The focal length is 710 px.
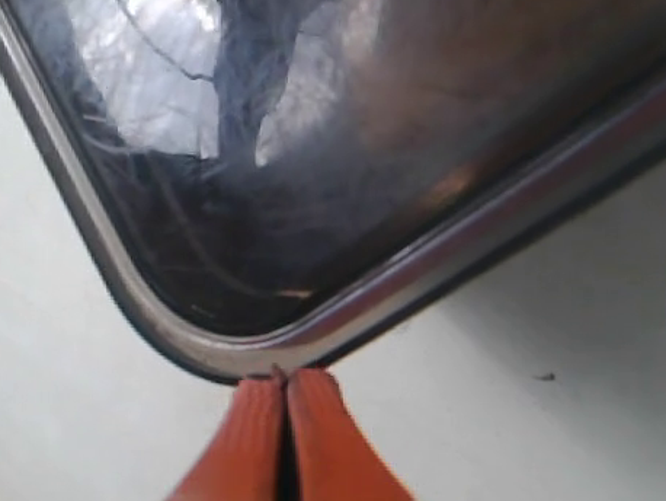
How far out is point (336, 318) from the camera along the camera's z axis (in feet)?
0.41

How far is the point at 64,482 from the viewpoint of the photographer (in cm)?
29.8

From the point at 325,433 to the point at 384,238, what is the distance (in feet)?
0.12

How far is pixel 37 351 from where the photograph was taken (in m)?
0.30

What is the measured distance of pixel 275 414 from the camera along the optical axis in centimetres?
9.9

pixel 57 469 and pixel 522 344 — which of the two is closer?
pixel 522 344

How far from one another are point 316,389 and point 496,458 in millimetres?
104

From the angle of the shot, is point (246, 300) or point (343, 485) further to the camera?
point (246, 300)

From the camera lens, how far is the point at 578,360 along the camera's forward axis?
181mm

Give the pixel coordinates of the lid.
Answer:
[380, 133]

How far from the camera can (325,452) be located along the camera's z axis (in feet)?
0.29

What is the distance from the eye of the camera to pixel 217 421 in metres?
0.25

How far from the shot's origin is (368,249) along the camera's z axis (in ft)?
0.40

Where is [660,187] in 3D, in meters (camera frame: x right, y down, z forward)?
(0.074, -0.014, 0.167)

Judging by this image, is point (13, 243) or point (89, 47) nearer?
point (89, 47)

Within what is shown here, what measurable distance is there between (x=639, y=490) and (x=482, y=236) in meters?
0.10

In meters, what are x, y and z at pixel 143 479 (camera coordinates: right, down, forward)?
(-0.072, 0.087, 0.271)

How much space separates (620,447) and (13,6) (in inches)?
6.92
